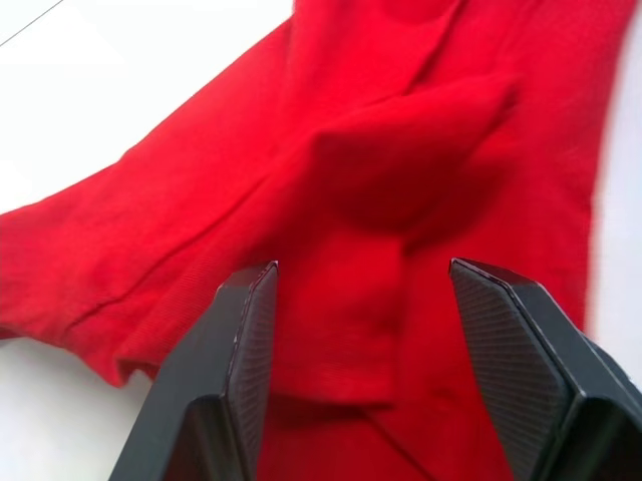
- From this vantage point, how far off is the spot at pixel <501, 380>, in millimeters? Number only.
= 73
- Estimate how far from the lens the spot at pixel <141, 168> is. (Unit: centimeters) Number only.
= 12.6
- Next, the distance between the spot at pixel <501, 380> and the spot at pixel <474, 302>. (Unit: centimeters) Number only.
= 1.7
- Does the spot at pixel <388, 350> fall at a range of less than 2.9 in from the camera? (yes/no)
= no
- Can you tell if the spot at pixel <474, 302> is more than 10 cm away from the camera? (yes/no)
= no
